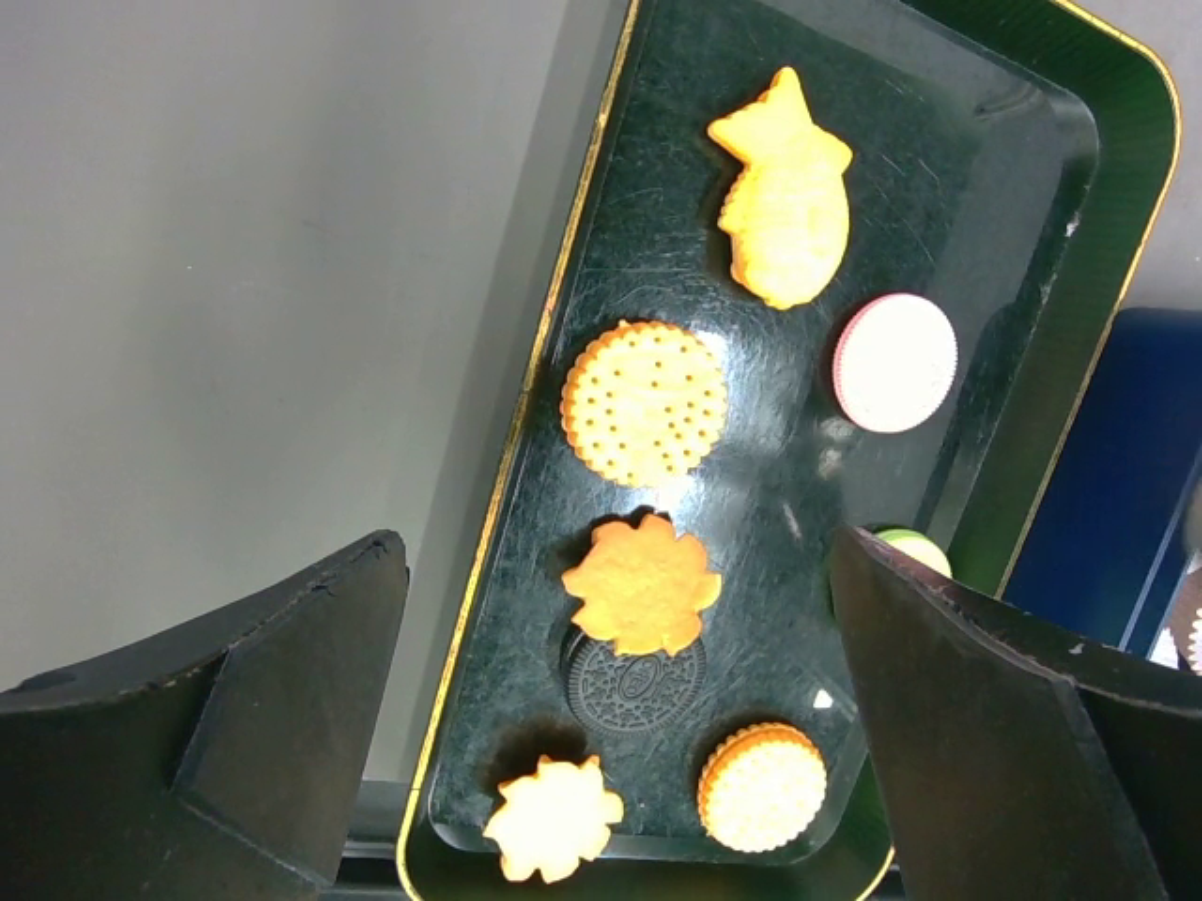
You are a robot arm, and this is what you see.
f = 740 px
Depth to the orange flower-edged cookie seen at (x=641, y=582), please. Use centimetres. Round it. That's 22cm.
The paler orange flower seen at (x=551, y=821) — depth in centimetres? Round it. 23cm.
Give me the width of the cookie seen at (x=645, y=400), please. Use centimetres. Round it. Somewhere near 5cm.
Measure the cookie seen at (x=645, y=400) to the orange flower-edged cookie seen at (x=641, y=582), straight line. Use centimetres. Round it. ~5cm
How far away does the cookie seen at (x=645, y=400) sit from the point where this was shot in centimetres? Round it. Close to 21cm.
